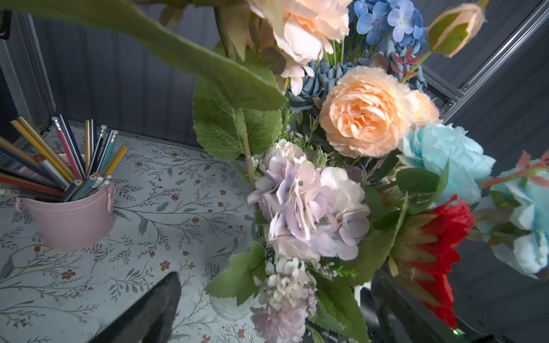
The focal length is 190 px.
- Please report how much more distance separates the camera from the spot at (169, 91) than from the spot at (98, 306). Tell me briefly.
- 233mm behind.
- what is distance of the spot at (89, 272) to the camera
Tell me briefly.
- Approximately 303mm.
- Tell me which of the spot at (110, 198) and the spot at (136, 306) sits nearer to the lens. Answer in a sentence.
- The spot at (136, 306) is closer to the camera.
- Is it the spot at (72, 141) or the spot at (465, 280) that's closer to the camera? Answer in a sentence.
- The nearer one is the spot at (72, 141).
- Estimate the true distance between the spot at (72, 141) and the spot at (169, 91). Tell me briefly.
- Roughly 274mm.
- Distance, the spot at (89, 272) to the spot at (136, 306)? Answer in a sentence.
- I get 348mm.
